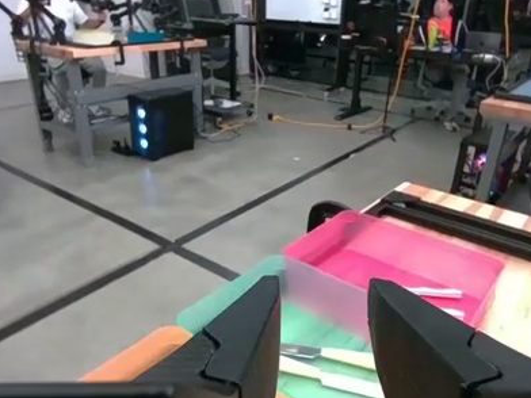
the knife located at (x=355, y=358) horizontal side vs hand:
right
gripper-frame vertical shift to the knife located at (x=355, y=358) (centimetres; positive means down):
26
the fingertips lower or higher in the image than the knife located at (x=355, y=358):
higher
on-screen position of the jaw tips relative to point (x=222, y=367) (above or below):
above
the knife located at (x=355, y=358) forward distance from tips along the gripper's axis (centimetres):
32
